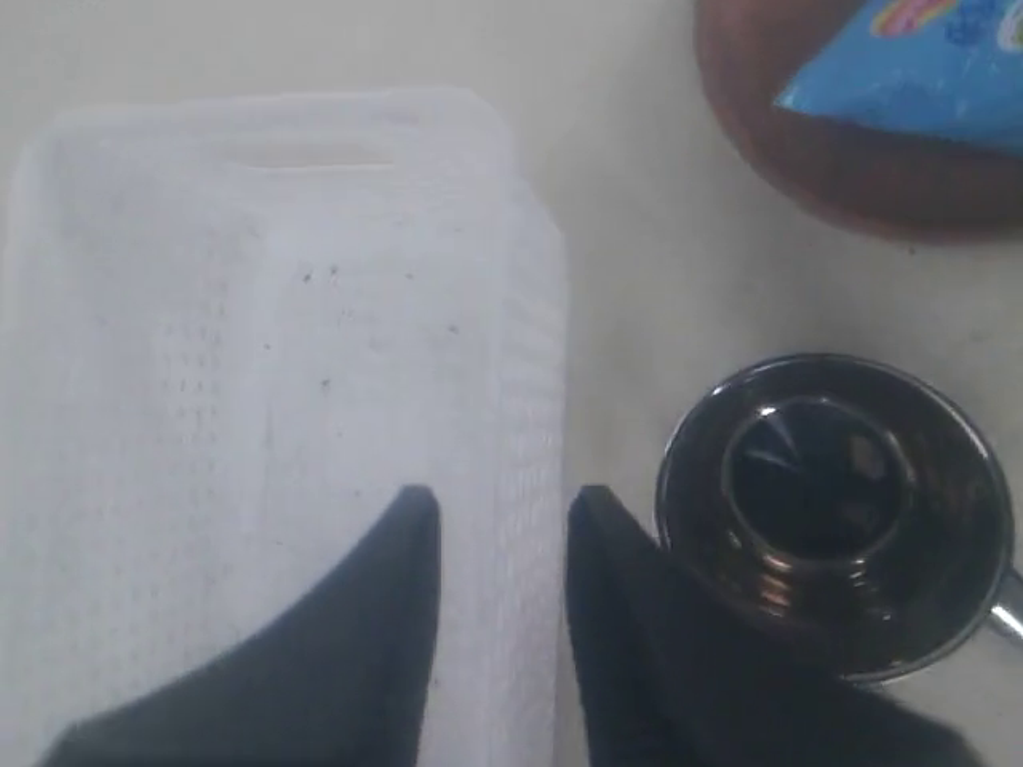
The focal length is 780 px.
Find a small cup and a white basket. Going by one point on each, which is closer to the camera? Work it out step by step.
Small cup: pixel (833, 496), depth ≈ 22.0 cm
White basket: pixel (285, 307), depth ≈ 30.0 cm
Comparison: 22.0 < 30.0
Closer: small cup
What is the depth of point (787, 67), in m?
0.238
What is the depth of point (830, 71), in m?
0.203
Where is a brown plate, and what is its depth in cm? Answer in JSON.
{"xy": [889, 184], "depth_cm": 22.7}
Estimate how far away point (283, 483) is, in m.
0.292
